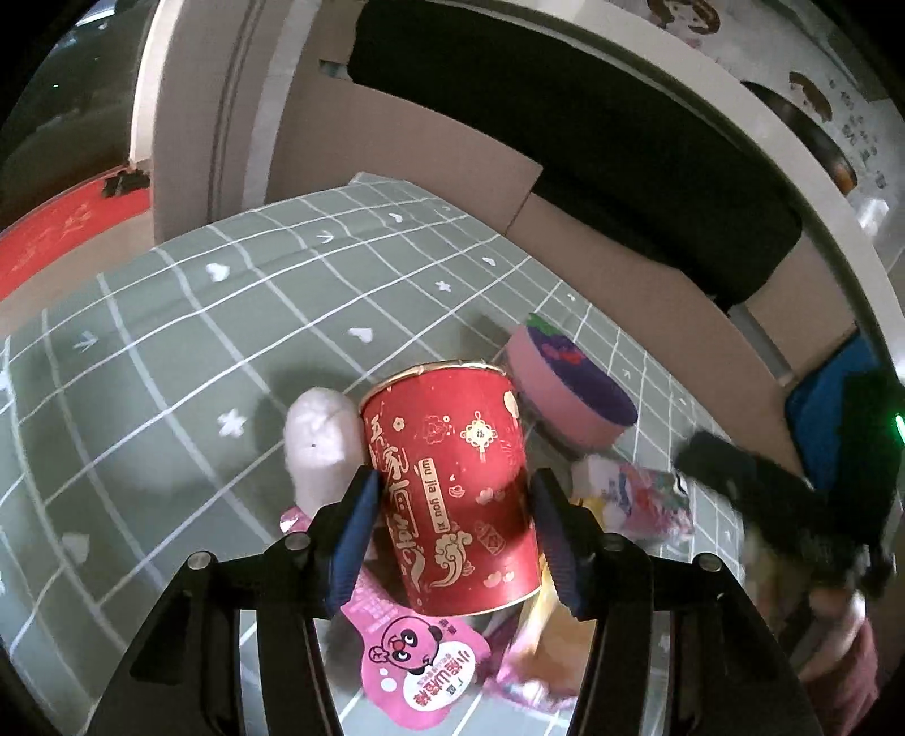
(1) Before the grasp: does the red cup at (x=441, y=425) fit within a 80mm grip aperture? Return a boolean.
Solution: True
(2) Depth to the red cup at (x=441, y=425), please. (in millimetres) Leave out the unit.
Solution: 105
